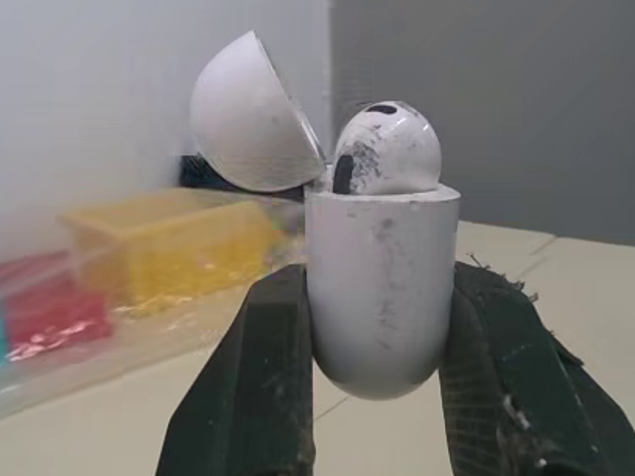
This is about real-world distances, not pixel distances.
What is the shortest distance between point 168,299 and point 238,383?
0.424m

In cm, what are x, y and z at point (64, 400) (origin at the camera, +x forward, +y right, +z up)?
(39.3, -16.2, -10.4)

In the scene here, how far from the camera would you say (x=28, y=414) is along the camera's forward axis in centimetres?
37.7

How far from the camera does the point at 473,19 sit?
0.843m

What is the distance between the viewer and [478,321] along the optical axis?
7.3 centimetres

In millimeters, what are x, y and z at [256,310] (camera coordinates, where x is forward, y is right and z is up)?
(84, -8, -10)

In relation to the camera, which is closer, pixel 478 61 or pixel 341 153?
pixel 341 153

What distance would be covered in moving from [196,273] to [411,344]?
1.445 feet

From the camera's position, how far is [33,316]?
1.385ft

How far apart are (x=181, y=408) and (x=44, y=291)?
1.431 feet

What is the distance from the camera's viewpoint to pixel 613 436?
63 mm

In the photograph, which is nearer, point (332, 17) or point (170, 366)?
point (170, 366)

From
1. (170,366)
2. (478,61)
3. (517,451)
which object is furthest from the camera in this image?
(478,61)

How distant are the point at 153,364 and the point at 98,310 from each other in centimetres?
5.6

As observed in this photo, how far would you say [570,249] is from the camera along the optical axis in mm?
661

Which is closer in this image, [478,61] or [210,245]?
[210,245]

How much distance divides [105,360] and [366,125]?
388 millimetres

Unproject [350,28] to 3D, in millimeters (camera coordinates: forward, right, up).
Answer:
(924, 51, 318)

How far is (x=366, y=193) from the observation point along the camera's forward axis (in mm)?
76

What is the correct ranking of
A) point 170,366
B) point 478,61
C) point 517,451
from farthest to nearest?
point 478,61
point 170,366
point 517,451

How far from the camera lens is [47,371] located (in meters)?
0.396

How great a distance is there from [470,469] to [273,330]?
30 millimetres

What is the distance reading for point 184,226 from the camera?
0.509 meters
